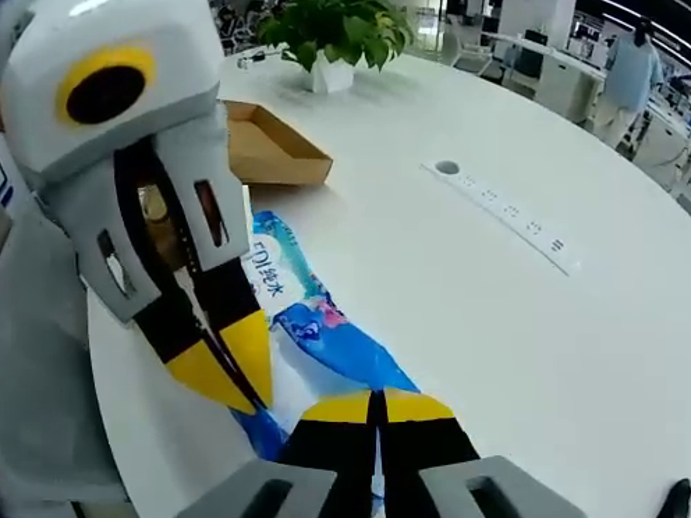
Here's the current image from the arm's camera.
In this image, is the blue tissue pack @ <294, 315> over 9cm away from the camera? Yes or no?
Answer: yes
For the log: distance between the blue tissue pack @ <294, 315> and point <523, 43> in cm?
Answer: 360
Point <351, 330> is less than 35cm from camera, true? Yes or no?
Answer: yes
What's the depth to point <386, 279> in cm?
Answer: 31
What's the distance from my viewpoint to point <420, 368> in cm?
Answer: 25
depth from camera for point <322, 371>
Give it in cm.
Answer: 14
